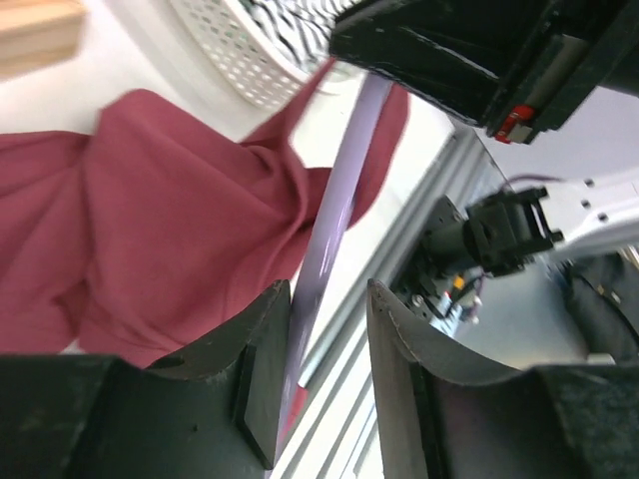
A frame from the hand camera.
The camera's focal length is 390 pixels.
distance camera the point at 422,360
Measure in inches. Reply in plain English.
The distance from the camera to the point at 422,360 is 3.0 inches.
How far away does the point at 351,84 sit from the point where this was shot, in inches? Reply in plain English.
The point at 351,84 is at a depth of 19.9 inches.
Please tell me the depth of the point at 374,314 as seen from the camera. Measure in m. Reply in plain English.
The distance from the camera to the point at 374,314 is 0.122 meters.
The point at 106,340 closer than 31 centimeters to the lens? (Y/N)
Y
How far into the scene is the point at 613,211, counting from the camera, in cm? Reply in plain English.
In this image, the depth of the point at 613,211 is roughly 36.0 centimeters.
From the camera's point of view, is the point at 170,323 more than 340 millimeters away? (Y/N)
N
